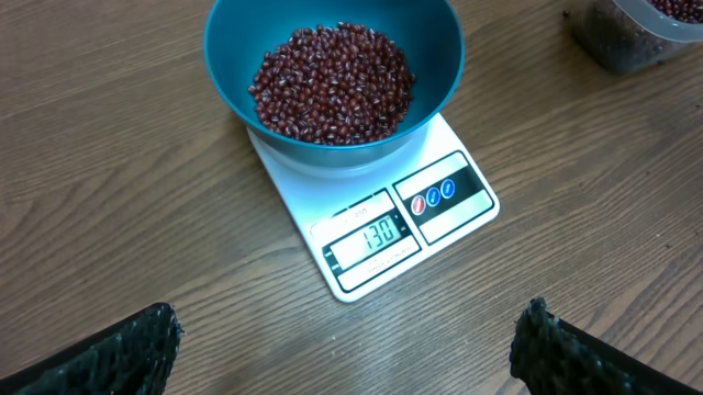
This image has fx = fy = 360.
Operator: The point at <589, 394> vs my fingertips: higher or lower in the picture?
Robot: lower
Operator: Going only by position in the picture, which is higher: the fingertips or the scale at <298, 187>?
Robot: the scale at <298, 187>
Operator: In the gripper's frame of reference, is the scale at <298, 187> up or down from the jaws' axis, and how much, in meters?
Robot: 0.040 m down
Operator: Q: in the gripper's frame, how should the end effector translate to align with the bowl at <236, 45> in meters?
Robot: 0.083 m to the left and 0.059 m up
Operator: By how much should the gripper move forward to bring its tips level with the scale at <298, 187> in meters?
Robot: 0.179 m
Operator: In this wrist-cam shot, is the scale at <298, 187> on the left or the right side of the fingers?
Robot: left
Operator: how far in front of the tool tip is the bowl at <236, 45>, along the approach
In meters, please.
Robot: 0.205 m
